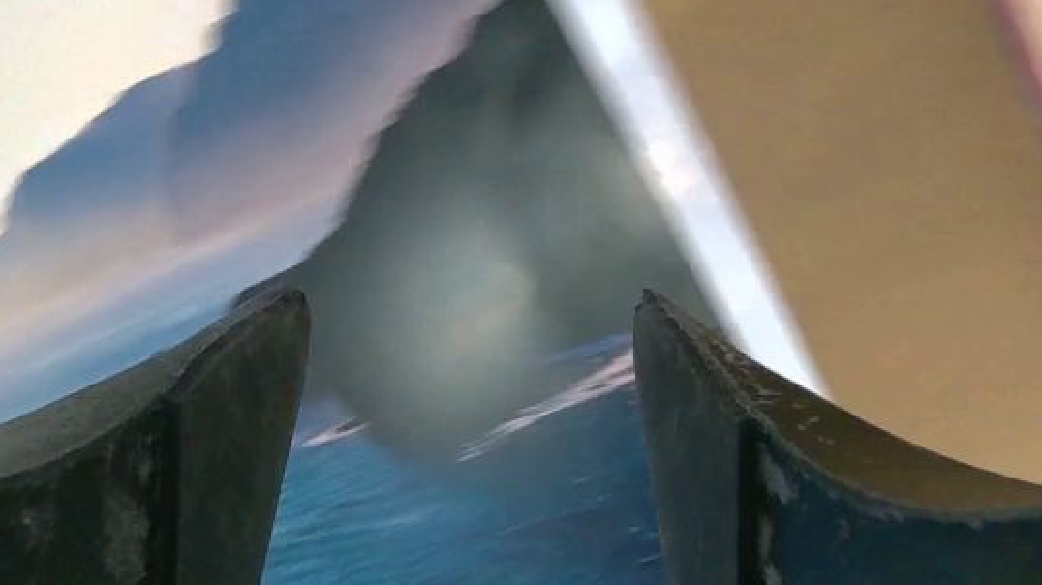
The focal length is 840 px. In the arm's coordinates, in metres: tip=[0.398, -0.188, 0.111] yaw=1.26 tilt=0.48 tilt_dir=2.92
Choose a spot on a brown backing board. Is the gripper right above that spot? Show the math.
Brown backing board: at (905, 111)
Where the gripper would land: (498, 133)
Error right in the image: about 0.113 m
Error up in the image: about 0.008 m
Image right, in the arm's axes = (cos(yaw), sin(yaw)) = (cos(1.26), sin(1.26)) = (0.306, 0.952)
Image up, in the arm's axes = (-sin(yaw), cos(yaw)) = (-0.952, 0.306)
Move = error right * image right + error up * image up = 0.113 * (0.306, 0.952) + 0.008 * (-0.952, 0.306) = (0.027, 0.110) m
New position = tip + move = (0.398, -0.188) + (0.027, 0.110) = (0.425, -0.078) m
Distance to move = sqrt(0.027^2 + 0.110^2) = 0.113 m
Lined up (within 0.02 m)? 0.113 >= 0.02, so no
